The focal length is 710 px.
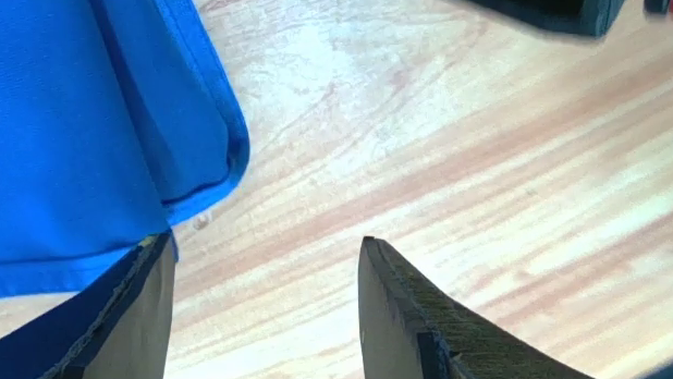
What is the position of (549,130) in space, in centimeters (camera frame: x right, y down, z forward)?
(6.5, -1.9, 22.5)

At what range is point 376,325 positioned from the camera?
126mm

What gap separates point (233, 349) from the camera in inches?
8.66

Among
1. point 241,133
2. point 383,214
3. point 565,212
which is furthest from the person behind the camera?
point 565,212

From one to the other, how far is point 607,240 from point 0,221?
0.641 ft

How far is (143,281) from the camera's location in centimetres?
11.3

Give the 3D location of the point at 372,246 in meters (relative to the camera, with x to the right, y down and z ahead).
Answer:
(0.007, 0.011, 0.144)

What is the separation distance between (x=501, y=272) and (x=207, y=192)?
107 mm

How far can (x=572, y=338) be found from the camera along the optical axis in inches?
10.53

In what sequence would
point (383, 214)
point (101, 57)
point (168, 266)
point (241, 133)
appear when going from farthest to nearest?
point (383, 214), point (241, 133), point (101, 57), point (168, 266)

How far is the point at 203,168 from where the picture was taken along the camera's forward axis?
0.625 ft

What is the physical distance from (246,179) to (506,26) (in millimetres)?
86

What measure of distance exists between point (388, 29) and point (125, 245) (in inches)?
3.67

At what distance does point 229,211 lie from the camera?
0.655 feet

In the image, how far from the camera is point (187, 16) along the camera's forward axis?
0.17 m

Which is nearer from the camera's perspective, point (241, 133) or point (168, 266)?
point (168, 266)

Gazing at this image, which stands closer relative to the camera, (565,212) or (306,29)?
(306,29)

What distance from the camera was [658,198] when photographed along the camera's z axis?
0.25 m

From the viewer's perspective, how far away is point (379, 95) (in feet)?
0.66

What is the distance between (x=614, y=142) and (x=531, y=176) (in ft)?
0.10

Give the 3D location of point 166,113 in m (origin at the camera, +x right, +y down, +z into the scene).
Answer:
(-0.045, -0.020, 0.181)

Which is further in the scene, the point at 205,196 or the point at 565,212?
the point at 565,212

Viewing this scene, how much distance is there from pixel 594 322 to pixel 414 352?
7.68 inches
